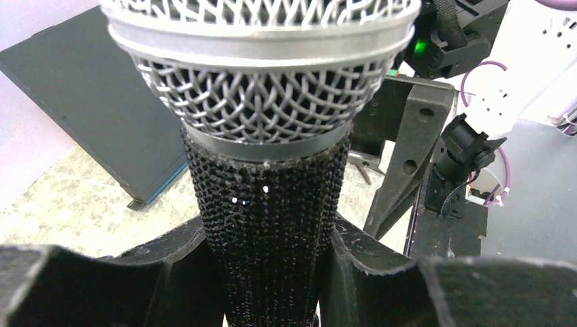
Which is more close to camera, the surface at 457,33 or the surface at 487,129?

The surface at 457,33

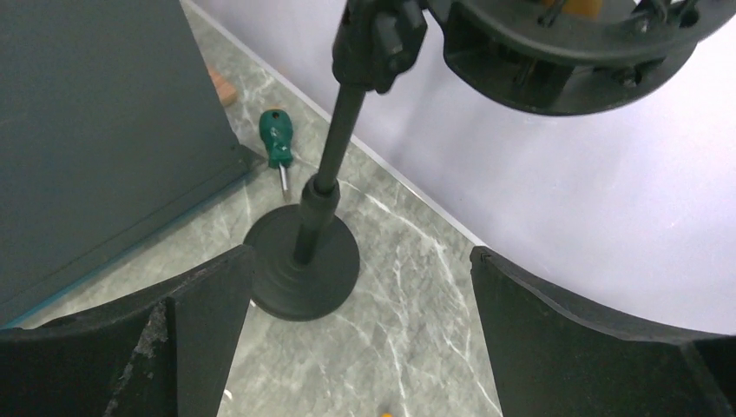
Which is more close to camera, the surface at 577,138 or the surface at 615,249?

The surface at 577,138

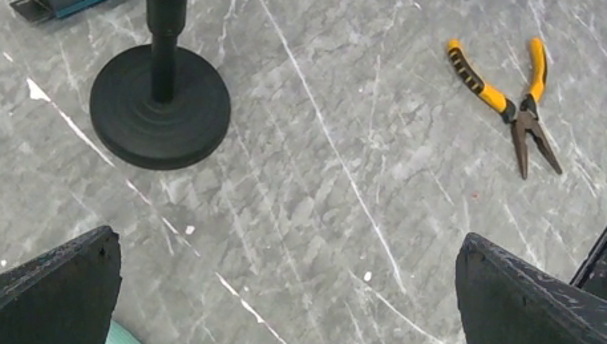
Which is more close to camera, the surface at 75,4 or the surface at 344,32?

The surface at 75,4

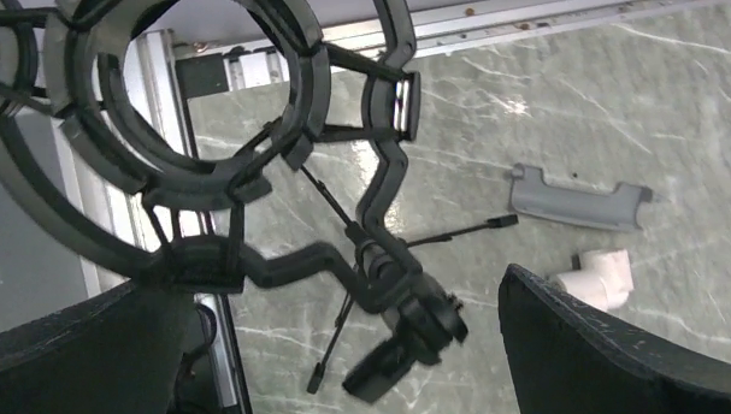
Which is more close to camera, the surface at 694,160 or the surface at 176,324?

The surface at 176,324

